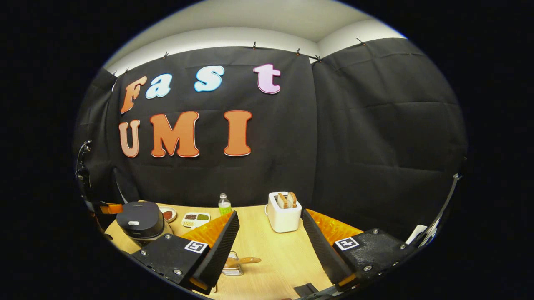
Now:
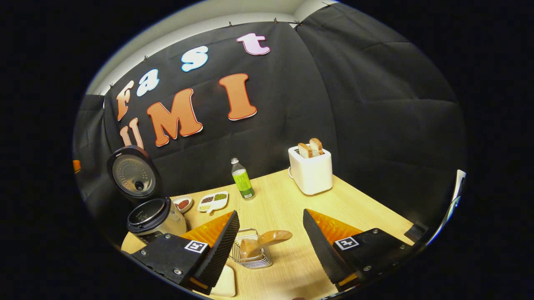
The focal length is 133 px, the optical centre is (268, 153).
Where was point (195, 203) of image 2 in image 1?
[178, 217]
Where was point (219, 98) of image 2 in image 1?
[220, 130]
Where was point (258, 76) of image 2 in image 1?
[261, 116]
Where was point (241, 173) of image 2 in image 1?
[226, 206]
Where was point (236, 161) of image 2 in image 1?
[224, 196]
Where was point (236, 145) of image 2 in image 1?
[225, 176]
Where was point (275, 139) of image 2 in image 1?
[260, 180]
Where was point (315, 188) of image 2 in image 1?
[284, 228]
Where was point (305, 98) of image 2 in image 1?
[296, 146]
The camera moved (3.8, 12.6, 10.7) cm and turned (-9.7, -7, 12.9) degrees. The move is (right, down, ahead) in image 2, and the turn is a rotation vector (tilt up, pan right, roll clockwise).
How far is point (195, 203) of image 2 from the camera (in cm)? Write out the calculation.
Match in image 1: (178, 217)
Lens distortion: too large to triangulate
Depth ~ 60.2 cm
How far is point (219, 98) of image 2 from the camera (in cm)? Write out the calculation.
Match in image 1: (220, 130)
Lens distortion: too large to triangulate
Depth ~ 67.2 cm
